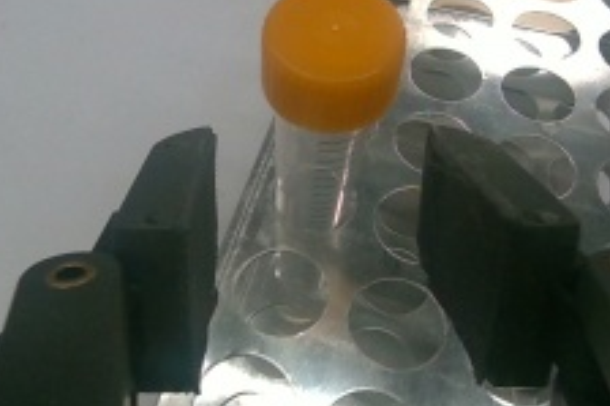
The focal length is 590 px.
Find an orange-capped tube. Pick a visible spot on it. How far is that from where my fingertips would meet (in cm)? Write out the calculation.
Where the fingertips would meet: at (323, 216), depth ≈ 11.2 cm
Orange-capped tube: at (330, 34), depth ≈ 8.4 cm
Forward = object depth - fingertip depth = 8.4 - 11.2 = -2.8 cm
Right of the fingertips ≈ -0.1 cm
Down from the fingertips ≈ -2.7 cm
Total distance = √(forward² + right² + down²) = √((-2.8)² + (-0.1)² + (-2.7)²) = 3.9 cm
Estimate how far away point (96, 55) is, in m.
0.26
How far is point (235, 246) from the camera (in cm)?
12.6
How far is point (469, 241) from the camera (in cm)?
8.5
